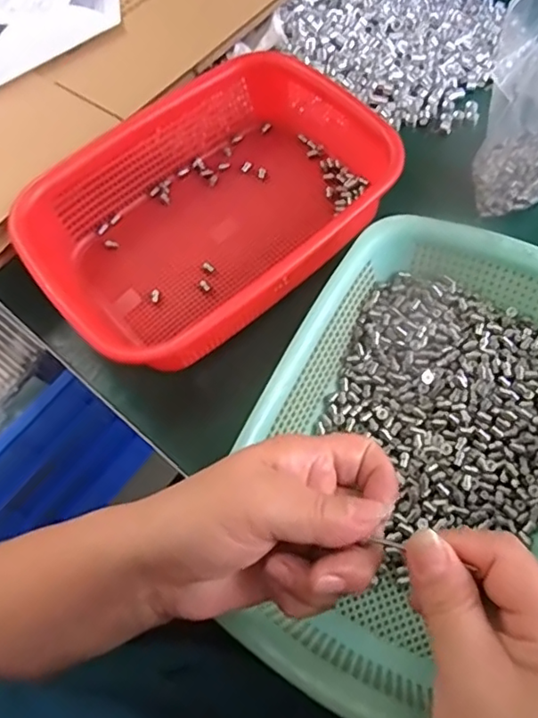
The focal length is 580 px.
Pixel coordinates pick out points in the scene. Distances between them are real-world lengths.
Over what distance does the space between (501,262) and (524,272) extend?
1.7 cm

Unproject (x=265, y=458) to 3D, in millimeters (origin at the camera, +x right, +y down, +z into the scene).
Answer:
(0, 45, 277)

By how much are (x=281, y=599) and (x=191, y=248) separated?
0.315m

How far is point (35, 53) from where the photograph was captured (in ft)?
1.755

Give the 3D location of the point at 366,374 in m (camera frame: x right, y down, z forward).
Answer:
(0.075, 0.010, 0.434)

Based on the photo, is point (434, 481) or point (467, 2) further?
point (467, 2)

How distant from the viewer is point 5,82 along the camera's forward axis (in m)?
0.534

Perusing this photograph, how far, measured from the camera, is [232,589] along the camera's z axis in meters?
0.290

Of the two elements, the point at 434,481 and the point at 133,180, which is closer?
the point at 434,481

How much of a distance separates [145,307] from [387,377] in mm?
210

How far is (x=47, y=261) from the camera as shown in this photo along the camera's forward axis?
0.485 metres

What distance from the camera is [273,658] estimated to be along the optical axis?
31.3 cm

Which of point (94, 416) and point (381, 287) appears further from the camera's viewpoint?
point (94, 416)

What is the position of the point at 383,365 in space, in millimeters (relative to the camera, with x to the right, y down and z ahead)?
(88, 4, 434)

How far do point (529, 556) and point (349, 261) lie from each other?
23.7 cm

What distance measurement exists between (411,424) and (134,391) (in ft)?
0.718

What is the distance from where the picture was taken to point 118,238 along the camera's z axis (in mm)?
532

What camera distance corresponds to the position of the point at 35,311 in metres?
0.505

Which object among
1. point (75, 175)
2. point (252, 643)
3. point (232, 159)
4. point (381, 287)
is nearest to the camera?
point (252, 643)

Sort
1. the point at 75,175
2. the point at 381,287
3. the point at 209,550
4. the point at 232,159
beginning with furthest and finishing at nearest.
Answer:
the point at 232,159 > the point at 75,175 > the point at 381,287 > the point at 209,550

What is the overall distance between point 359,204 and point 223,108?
19.5 cm

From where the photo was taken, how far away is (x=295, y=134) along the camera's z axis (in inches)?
21.60

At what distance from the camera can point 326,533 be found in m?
0.262
